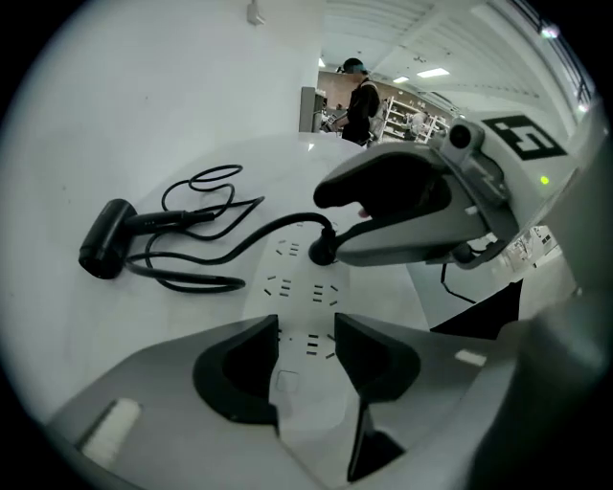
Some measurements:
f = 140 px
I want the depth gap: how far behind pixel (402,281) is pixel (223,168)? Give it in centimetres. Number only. 19.7
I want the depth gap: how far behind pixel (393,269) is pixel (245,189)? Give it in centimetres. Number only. 11.8
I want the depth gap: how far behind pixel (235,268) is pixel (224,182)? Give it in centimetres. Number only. 13.9
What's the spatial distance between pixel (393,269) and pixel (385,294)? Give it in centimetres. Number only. 4.0
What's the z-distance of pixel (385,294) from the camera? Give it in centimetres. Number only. 15.4
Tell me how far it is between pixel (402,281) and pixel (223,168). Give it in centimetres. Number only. 49.4
